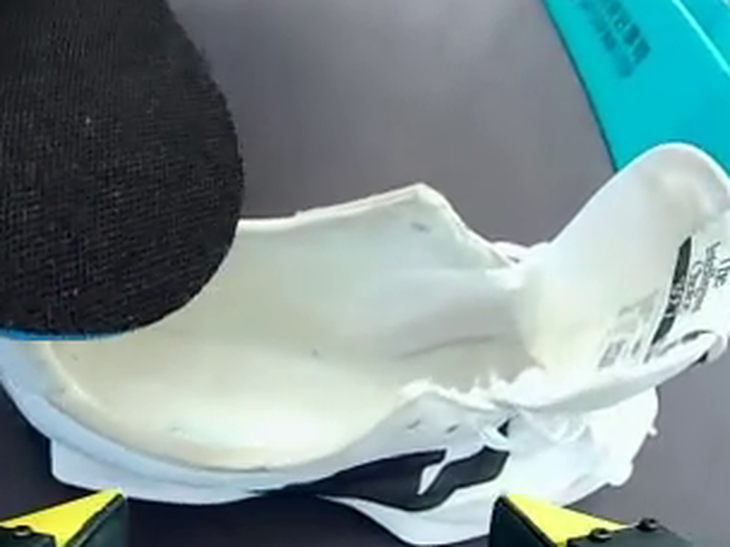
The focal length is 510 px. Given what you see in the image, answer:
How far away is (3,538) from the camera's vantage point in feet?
0.19

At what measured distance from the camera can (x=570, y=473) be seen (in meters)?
0.18

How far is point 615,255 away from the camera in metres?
0.13

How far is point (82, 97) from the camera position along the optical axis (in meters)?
0.07

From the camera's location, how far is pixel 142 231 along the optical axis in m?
0.07

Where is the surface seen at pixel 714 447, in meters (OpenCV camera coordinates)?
(0.264, 0.120, 0.294)

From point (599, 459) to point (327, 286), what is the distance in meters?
0.13

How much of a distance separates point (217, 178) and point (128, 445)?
0.07m

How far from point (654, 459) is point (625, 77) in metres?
0.32

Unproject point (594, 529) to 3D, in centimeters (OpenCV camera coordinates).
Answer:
(4.4, 4.6, 7.8)

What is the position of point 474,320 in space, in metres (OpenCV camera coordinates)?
(0.036, 0.015, 0.161)

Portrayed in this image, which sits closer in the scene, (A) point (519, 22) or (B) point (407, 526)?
(B) point (407, 526)

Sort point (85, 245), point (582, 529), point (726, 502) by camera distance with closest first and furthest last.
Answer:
1. point (85, 245)
2. point (582, 529)
3. point (726, 502)

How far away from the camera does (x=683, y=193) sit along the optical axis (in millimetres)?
108

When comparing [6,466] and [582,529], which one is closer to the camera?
[582,529]

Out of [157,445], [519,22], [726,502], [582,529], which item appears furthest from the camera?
[519,22]

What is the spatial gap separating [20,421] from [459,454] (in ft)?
0.58

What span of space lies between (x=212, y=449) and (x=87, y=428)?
0.03 meters

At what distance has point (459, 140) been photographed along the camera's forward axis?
0.34 meters

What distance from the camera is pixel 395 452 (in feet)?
0.42

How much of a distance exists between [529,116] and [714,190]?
0.31 meters

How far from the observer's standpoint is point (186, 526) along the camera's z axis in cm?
17.7
